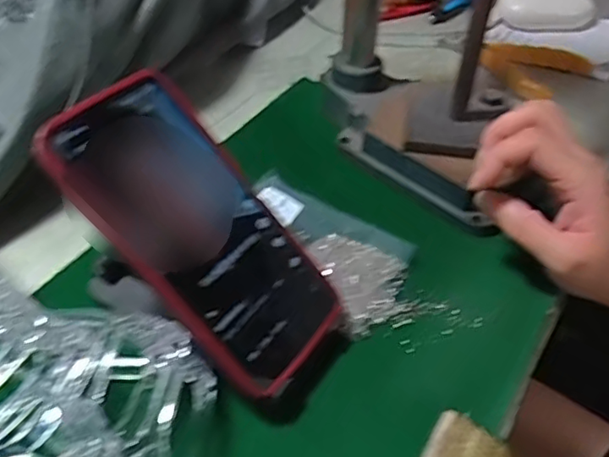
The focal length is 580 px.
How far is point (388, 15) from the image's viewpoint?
25.16 inches

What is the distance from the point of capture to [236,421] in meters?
0.30

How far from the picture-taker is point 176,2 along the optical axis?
45.6 cm

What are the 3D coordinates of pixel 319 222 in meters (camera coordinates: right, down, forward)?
(0.010, -0.004, 0.395)

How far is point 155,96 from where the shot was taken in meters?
0.31

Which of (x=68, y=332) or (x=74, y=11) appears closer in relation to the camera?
(x=68, y=332)

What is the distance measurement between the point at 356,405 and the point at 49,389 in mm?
156

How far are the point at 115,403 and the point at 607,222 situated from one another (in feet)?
0.90

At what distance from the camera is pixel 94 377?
0.27 metres

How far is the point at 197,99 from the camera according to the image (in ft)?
1.74

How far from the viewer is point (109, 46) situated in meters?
0.41

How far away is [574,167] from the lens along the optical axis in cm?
32.0

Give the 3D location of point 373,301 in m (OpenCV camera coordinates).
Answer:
(0.042, 0.045, 0.357)

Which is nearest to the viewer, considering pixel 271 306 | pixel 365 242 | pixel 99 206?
pixel 99 206

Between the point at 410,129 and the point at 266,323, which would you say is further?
the point at 410,129

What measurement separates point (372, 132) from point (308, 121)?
0.262 ft

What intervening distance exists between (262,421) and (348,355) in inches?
2.46

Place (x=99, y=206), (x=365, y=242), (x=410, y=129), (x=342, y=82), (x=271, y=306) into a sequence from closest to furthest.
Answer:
(x=99, y=206), (x=271, y=306), (x=365, y=242), (x=410, y=129), (x=342, y=82)

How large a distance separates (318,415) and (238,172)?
140mm

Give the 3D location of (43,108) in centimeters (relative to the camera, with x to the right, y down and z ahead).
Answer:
(-17.3, -7.9, 38.5)

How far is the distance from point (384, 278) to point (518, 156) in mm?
110

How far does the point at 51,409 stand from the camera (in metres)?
0.26
